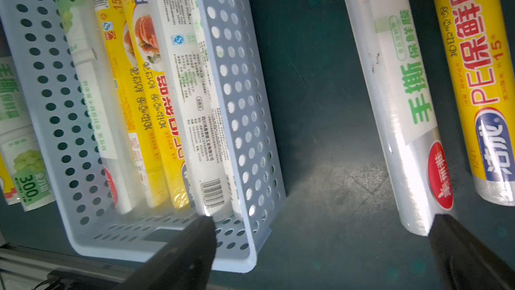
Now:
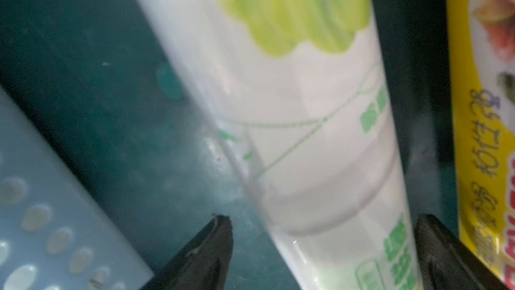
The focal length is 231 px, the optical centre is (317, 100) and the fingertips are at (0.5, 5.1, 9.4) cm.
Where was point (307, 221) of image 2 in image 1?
out of view
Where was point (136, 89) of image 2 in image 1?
[298, 3]
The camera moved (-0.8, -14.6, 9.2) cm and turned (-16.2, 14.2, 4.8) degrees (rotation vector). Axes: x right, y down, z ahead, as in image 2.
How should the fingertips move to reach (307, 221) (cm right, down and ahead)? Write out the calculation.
In image 1: out of view, so can't triangulate
Depth by eye: about 5.5 cm
Right of the camera: about -0.2 cm
Down from the camera: about 2.7 cm
From the fingertips = (right, down, depth) - fingertips = (-0.2, 2.7, 5.5) - (0.5, 5.1, 9.4) = (-0.7, -2.4, -3.9) cm
Between the fingers? no
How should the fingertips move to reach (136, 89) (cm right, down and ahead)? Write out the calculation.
In image 1: (298, 3)
Lens distortion: small, but non-square pixels can throw off triangulation
Depth by eye: about 9.8 cm
Right of the camera = (x - centre x) * depth / focal length = (136 - 317) * 9.8 / 231 = -7.7 cm
Down from the camera = (y - centre y) * depth / focal length = (89 - 100) * 9.8 / 231 = -0.5 cm
From the fingertips = (right, down, depth) - fingertips = (-7.7, -0.5, 9.8) - (0.5, 5.1, 9.4) = (-8.2, -5.6, 0.4) cm
Between the fingers? no
